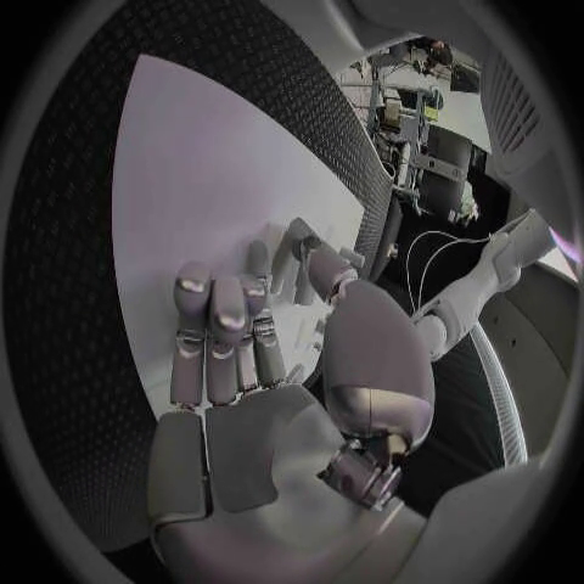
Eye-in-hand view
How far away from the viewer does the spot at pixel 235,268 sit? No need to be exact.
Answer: 12 centimetres
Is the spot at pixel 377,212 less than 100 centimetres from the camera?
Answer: yes
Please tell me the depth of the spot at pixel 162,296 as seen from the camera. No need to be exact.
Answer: 8 centimetres
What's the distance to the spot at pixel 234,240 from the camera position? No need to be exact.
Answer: 11 centimetres
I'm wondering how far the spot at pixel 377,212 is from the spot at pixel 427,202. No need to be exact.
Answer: 89 centimetres
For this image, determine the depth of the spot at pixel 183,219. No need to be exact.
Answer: 8 centimetres
